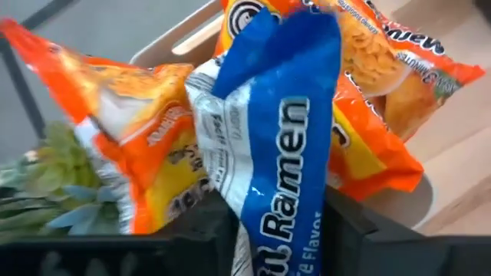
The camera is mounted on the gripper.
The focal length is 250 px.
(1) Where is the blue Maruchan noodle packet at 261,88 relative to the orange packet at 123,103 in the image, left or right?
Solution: right
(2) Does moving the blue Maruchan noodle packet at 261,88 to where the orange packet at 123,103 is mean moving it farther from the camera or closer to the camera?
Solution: farther
